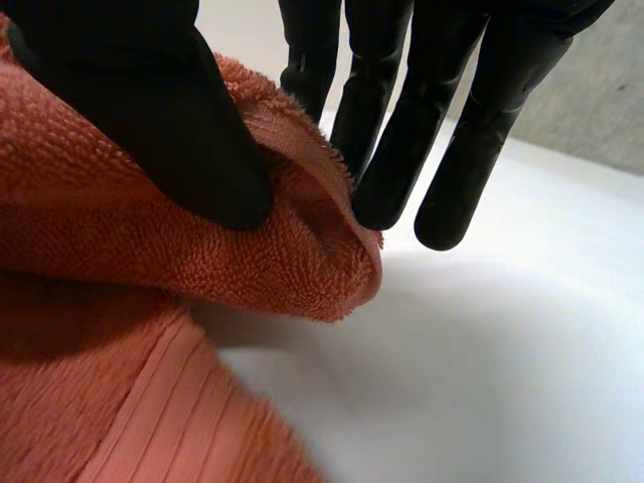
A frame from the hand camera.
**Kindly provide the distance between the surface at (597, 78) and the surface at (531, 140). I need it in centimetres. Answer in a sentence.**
It comes to 11.8 cm.

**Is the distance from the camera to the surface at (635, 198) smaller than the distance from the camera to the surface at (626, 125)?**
yes

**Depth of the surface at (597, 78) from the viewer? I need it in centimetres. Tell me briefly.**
Roughly 53.7 cm.

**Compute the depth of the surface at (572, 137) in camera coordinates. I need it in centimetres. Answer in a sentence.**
The surface at (572, 137) sits about 57.5 cm away.

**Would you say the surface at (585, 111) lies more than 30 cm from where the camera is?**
yes

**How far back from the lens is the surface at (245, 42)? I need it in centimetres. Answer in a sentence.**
I'd estimate 60.9 cm.

